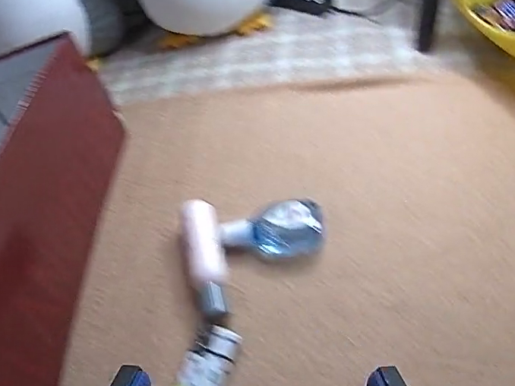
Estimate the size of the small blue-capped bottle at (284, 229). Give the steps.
Physical size ≈ 5.8 cm
Opposite edges: (222, 242), (323, 222)
Apparent size = √((323 - 222)² + (242 - 222)²) = 103 px
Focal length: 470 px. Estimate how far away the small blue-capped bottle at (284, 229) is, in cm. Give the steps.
Depth = focal length × physical size / apparent size = 470 × 5.8 / 103 = 26.5 cm
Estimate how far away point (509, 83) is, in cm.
29.9
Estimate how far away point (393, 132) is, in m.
0.296
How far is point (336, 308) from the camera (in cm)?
24.1
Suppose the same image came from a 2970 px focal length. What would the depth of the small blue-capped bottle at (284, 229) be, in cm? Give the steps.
Depth = focal length × physical size / apparent size = 2970 × 5.8 / 103 = 167.2 cm
